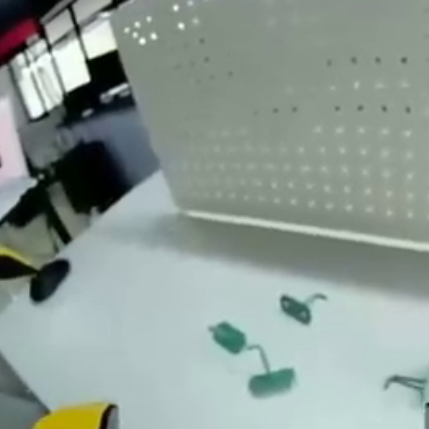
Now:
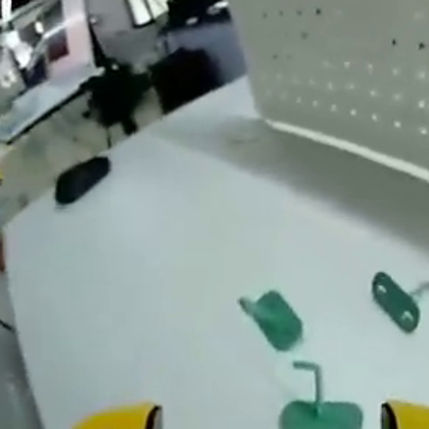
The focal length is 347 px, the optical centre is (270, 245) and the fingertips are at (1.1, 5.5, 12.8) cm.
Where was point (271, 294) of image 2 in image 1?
[223, 323]
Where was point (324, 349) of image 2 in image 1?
[261, 340]
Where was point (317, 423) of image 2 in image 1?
[271, 384]
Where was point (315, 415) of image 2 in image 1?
[269, 380]
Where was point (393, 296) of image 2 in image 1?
[294, 306]
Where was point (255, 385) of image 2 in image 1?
[226, 375]
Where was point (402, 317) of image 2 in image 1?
[300, 316]
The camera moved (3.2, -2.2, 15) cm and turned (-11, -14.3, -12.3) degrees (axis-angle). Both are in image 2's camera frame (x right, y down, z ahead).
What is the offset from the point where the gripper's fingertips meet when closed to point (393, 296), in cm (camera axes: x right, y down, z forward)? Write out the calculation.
In image 1: (294, 306)
Lens distortion: small
Corrected for the turn = (294, 306) rotated by (11, 14.3, 12.3) degrees = (376, 253)
Shift in y = 253 - 296 = -43 px
Pixels from centre = 253 - 245 = 8 px
Depth = (focal length · move down - pixels from centre · move ahead) / shift = (347 · (-2.2) - 8 · 15) / (-43) = (-763.4 - 120) / (-43) = -883.4 / (-43) = 20.5 cm
Right of the camera ≈ 7.7 cm
Down from the camera ≈ 3.2 cm
From the fingertips = (right, down, depth) - fingertips = (7.7, 3.2, 20.5) - (1.1, 5.5, 12.8) = (6.6, -2.3, 7.7) cm
Between the fingers? no
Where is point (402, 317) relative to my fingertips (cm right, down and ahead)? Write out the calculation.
In image 1: (300, 316)
Lens distortion: significant, but it mostly cancels in the depth
Corrected for the turn = (300, 316) rotated by (11, 14.3, 12.3) degrees = (379, 265)
Shift in y = 265 - 317 = -52 px
Pixels from centre = 265 - 245 = 20 px
Depth = (focal length · move down - pixels from centre · move ahead) / shift = (347 · (-2.2) - 20 · 15) / (-52) = (-763.4 - 300) / (-52) = -1063.4 / (-52) = 20.5 cm
Right of the camera ≈ 8.3 cm
Down from the camera ≈ 4.5 cm
From the fingertips = (right, down, depth) - fingertips = (8.3, 4.5, 20.5) - (1.1, 5.5, 12.8) = (7.2, -1.0, 7.7) cm
Between the fingers? no
